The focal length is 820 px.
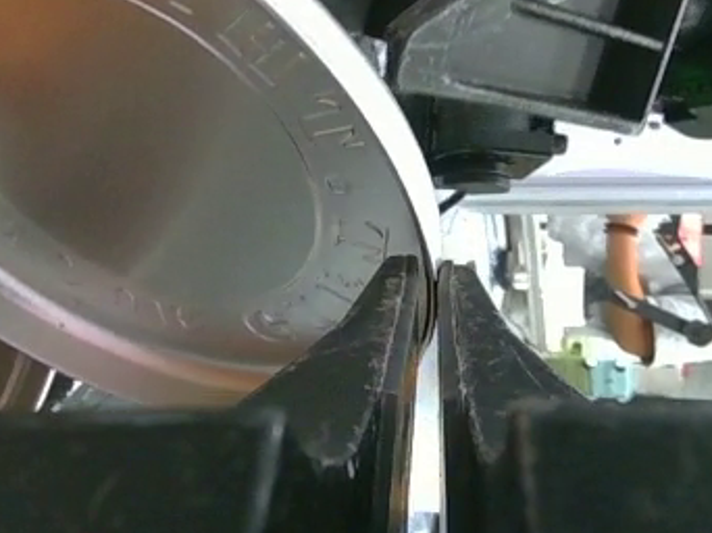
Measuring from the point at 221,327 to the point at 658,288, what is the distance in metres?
1.275

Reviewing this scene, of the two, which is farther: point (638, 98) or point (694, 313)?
point (694, 313)

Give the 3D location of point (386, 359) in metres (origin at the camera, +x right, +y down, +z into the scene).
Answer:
(0.004, 0.011, 0.097)

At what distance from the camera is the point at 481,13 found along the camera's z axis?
171mm

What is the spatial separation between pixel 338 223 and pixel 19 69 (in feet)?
0.222

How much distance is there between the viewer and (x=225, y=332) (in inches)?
7.56

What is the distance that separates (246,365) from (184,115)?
0.066m

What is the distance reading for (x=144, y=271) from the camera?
0.190 m

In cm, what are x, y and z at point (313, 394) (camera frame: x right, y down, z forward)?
(-0.4, 1.3, 8.7)

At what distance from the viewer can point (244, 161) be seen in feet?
0.509

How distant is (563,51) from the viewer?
0.195 m

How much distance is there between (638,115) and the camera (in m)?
0.204

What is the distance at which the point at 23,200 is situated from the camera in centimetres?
18.7

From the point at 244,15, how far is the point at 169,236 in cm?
6.6

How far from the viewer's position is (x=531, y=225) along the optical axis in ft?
4.628

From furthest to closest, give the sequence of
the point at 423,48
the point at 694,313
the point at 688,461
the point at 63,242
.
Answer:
1. the point at 694,313
2. the point at 63,242
3. the point at 423,48
4. the point at 688,461

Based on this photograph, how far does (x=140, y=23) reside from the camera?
13.9cm

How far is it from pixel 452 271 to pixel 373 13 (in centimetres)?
15.4

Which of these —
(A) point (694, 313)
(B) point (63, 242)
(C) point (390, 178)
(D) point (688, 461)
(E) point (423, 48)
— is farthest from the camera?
(A) point (694, 313)

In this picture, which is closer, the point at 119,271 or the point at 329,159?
the point at 329,159

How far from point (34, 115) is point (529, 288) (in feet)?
4.513

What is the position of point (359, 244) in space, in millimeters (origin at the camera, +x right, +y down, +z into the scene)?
(1, -4, 159)
